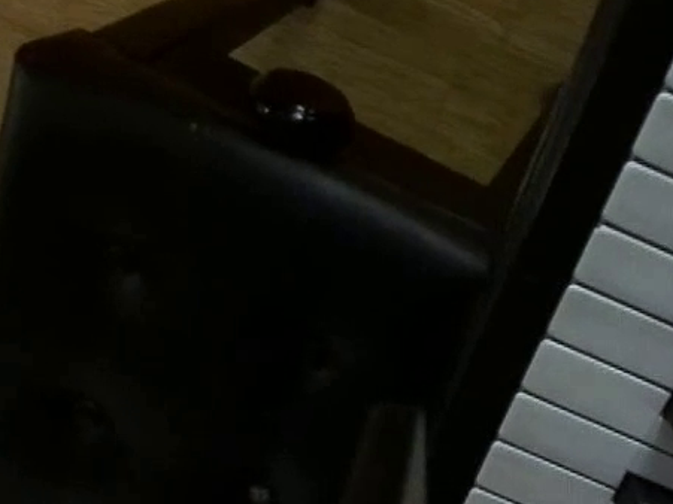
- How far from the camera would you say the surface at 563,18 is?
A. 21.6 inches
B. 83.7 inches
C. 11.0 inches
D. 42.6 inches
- D
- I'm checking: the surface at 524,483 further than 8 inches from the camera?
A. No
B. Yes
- B
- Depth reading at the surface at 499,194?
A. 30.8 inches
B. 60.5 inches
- A
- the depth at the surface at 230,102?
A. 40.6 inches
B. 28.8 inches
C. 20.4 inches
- B
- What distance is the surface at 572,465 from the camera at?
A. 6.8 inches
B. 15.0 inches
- B
